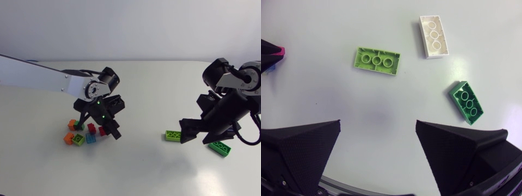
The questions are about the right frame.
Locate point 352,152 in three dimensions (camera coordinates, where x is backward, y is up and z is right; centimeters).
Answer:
(-21.5, -10.5, -7.3)

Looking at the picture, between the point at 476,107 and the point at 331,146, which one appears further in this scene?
the point at 476,107

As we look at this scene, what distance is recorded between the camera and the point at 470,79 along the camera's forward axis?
0.17 m

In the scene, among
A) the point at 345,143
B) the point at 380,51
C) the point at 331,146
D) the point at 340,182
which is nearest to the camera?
the point at 331,146

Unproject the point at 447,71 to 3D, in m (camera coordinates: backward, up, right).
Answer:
(-0.178, 0.041, 0.088)

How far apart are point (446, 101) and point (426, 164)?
0.12 m

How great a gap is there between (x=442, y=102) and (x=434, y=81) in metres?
0.04

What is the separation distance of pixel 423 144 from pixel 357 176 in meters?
0.20

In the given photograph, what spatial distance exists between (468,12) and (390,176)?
351mm

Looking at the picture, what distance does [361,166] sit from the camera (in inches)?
8.58

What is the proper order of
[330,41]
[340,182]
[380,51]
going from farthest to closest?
[340,182] → [330,41] → [380,51]

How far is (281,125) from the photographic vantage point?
0.23m

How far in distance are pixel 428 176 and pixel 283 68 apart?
0.41 metres

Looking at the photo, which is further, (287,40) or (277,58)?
(287,40)

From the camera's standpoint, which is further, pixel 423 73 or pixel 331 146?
pixel 423 73

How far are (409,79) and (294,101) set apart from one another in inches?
9.79

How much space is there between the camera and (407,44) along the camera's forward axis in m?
0.18

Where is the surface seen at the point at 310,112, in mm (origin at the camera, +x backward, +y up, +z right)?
(-213, -32, -165)

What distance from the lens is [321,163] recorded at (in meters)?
0.07

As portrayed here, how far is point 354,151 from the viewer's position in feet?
0.70

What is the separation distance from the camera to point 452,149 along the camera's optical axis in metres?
0.07

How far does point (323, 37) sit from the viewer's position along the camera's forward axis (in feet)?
0.62

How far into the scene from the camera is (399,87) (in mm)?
189
